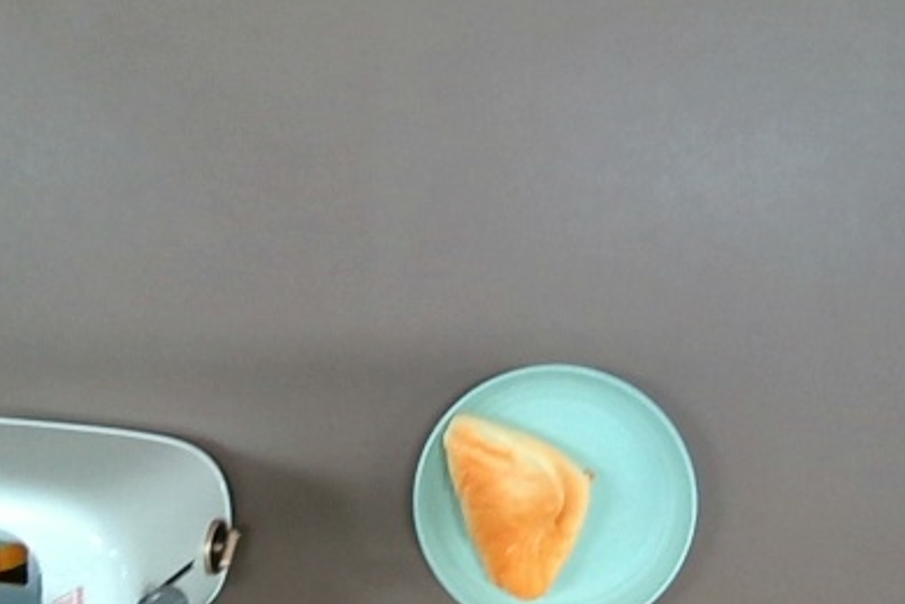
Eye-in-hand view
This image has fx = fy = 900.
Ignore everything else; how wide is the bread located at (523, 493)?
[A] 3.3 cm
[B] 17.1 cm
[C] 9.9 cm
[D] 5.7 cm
[C]
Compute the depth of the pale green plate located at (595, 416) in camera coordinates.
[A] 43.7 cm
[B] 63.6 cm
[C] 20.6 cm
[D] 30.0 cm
[B]
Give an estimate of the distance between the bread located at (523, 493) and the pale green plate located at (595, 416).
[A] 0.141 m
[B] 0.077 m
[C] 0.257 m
[B]
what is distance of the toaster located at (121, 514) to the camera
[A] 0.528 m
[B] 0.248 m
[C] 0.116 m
[A]
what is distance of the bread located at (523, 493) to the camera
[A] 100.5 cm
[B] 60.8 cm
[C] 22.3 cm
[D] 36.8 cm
[B]
